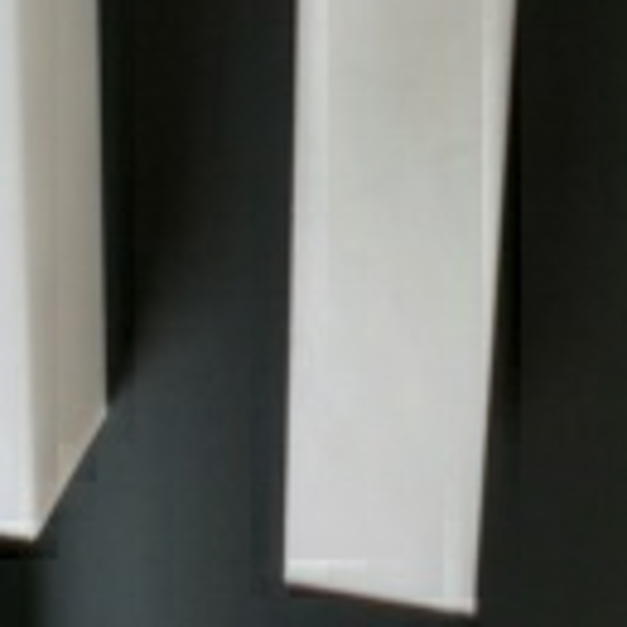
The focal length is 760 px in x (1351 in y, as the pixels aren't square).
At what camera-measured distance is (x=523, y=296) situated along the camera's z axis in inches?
5.57

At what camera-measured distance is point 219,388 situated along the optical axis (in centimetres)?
15.2

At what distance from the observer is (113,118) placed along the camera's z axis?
14.6 centimetres

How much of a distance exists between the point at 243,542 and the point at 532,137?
73 mm

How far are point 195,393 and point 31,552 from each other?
0.132 ft

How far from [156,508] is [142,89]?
0.048 metres

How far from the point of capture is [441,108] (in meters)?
0.108

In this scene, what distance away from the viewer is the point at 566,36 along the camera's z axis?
0.437 ft

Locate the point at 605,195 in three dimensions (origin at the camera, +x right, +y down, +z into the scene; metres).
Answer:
(0.054, -0.012, 0.137)

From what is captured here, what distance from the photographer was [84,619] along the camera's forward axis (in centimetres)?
16.3

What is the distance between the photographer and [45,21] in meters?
0.124

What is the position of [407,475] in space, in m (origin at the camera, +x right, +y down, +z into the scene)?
(0.015, 0.014, 0.117)

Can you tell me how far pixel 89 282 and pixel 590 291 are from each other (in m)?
0.094

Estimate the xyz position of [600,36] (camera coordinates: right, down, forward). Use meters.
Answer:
(0.051, -0.028, 0.132)

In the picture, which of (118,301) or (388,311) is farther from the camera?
(118,301)

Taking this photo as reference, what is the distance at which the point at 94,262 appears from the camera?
0.484 ft

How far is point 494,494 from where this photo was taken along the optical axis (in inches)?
5.84

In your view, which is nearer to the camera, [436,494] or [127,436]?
[436,494]

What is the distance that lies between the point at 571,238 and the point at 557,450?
0.079 ft

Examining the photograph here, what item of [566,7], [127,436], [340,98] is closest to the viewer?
[340,98]

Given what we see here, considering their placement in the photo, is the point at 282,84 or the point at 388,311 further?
the point at 282,84

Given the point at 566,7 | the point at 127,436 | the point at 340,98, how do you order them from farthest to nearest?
the point at 127,436 → the point at 566,7 → the point at 340,98
